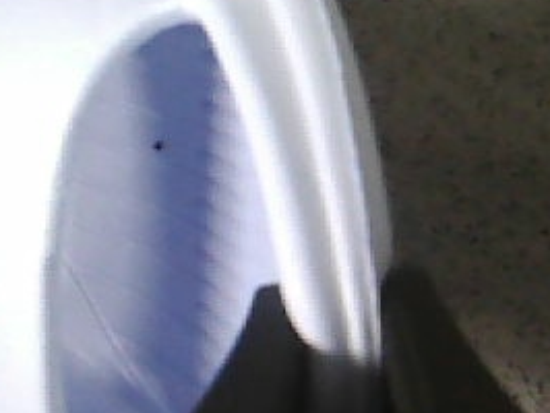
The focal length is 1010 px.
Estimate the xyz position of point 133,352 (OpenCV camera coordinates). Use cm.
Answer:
(-2.1, 2.1, 15.5)

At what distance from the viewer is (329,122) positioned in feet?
0.358

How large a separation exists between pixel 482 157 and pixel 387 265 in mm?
184

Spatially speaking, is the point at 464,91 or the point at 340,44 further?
the point at 464,91

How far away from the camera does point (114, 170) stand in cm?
15.3

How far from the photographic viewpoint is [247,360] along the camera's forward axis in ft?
0.318

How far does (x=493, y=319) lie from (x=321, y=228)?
0.178 metres

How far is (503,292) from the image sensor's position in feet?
0.898

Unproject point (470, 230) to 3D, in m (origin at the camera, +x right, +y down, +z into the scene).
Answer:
(0.055, 0.007, 0.284)

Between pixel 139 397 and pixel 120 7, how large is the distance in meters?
0.059

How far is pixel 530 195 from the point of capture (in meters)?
0.275

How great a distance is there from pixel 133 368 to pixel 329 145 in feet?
0.201

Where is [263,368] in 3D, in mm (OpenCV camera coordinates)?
(-1, 15, 95)

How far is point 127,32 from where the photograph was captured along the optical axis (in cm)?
12.6

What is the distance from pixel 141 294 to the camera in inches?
6.15

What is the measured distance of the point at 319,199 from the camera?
0.352ft

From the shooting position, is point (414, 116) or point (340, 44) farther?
point (414, 116)

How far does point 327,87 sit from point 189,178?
4.7 centimetres

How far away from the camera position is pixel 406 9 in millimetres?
318
